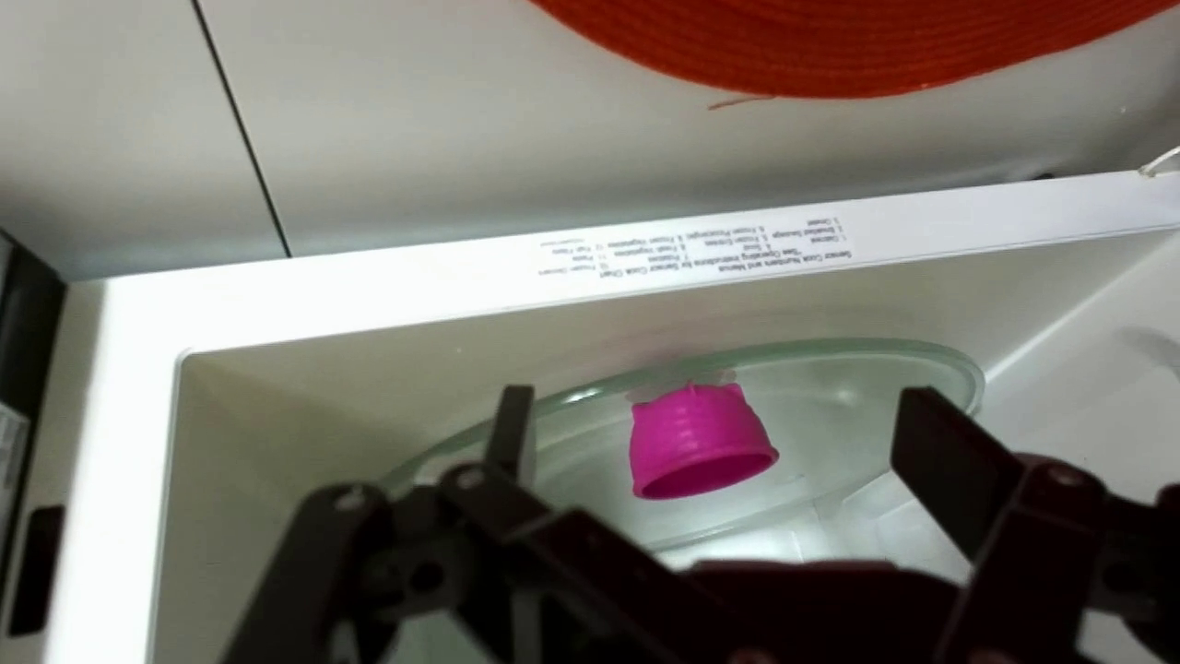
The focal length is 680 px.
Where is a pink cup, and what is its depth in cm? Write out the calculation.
Position in the image: (702, 448)
Edges: (631, 461), (758, 418)
Span in pixels = √((758 − 631)² + (461 − 418)²) = 134 px
Physical span ≈ 5.3 cm
Distance from the camera = focal length × physical span ÷ span in pixels = 680 × 5.3 ÷ 134 = 26.9 cm
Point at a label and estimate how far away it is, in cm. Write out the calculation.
Position in the image: (731, 250)
Edges: (538, 256), (851, 243)
Span in pixels = √((851 − 538)² + (256 − 243)²) = 313 px
Physical span ≈ 12.1 cm
Distance from the camera = focal length × physical span ÷ span in pixels = 680 × 12.1 ÷ 313 = 26.3 cm
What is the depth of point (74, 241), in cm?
24.4
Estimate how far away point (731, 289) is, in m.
0.252
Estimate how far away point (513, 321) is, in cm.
24.2
